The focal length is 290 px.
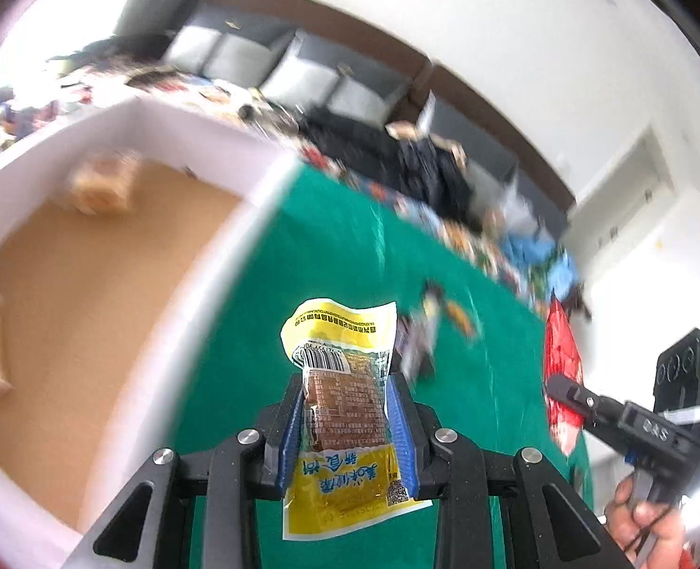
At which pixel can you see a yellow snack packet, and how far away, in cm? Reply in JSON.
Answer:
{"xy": [342, 360], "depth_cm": 11.4}

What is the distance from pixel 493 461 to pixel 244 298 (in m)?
0.28

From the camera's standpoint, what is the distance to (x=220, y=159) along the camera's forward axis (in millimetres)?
354

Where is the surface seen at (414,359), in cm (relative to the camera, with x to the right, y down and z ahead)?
(8.0, 9.2, 34.3)

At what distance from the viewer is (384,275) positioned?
1.506 ft

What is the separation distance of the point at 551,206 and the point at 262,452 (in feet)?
6.09

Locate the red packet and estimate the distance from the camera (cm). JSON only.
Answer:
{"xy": [561, 360], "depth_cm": 18.7}

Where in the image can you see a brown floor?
(89, 304)

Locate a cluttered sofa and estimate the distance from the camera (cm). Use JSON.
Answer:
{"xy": [323, 79], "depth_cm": 99.7}

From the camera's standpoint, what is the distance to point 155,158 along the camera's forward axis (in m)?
0.34

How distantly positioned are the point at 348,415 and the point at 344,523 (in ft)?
0.14

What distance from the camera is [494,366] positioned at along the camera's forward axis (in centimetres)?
46.9

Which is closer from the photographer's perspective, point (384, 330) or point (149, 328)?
point (384, 330)

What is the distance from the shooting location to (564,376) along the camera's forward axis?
7.09 inches

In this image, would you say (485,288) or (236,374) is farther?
(485,288)

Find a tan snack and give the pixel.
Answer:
(105, 182)

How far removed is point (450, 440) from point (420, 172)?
1068 millimetres

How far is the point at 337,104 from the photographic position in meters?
1.05

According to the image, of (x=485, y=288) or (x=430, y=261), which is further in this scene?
(x=485, y=288)

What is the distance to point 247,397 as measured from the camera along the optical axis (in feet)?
0.74

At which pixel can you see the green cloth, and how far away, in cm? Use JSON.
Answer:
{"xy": [342, 248], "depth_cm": 44.9}

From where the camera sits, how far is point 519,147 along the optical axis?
1.27 meters

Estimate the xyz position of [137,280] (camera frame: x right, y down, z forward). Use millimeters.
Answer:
(-207, -8, 226)
